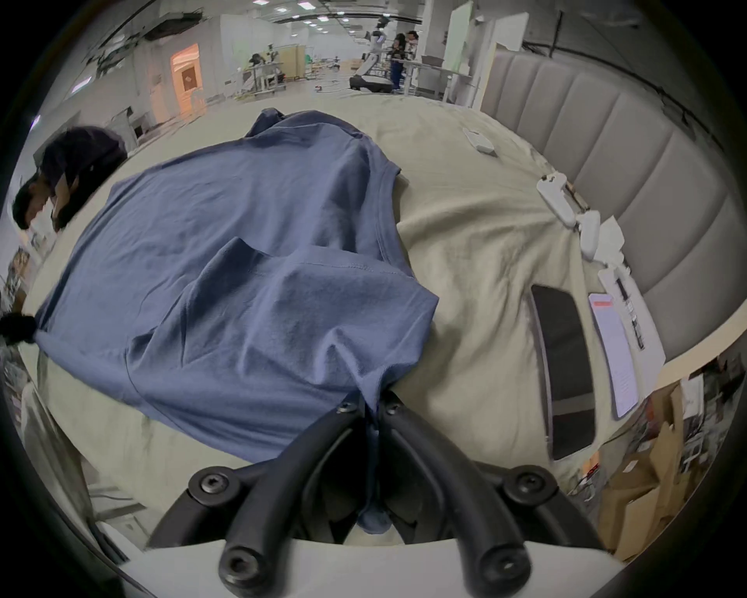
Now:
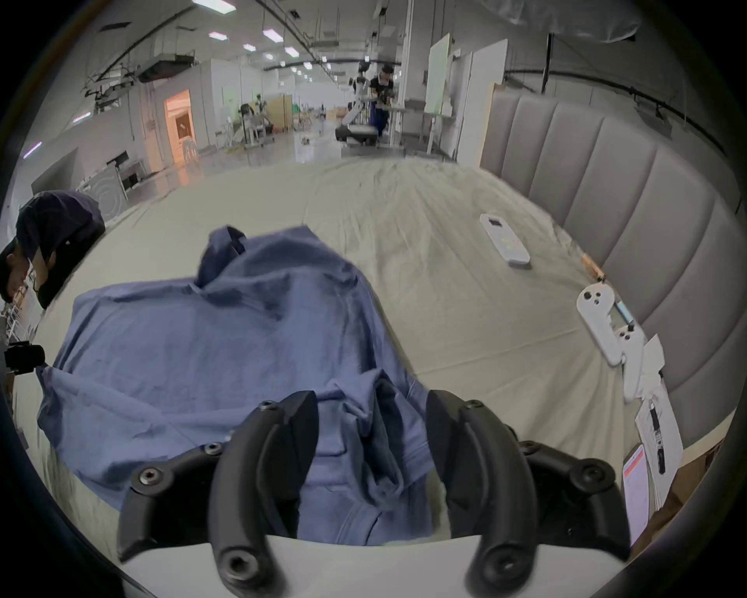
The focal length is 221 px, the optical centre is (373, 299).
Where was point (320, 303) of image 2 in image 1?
[338, 136]
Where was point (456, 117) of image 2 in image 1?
[473, 76]
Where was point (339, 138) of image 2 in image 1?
[352, 87]
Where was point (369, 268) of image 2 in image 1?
[371, 135]
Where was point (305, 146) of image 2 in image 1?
[318, 93]
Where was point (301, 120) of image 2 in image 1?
[314, 70]
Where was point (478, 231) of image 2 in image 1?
[457, 132]
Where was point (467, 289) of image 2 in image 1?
[439, 150]
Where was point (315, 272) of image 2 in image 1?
[336, 127]
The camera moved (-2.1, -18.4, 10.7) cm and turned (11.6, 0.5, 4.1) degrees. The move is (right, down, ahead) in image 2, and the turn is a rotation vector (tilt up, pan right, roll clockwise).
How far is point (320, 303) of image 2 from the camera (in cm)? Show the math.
Same point in image 1: (338, 136)
Lens distortion: too large to triangulate
Estimated depth ≈ 20.6 cm
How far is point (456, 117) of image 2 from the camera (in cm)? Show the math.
Same point in image 1: (473, 76)
Lens distortion: too large to triangulate
Estimated depth ≈ 231.1 cm
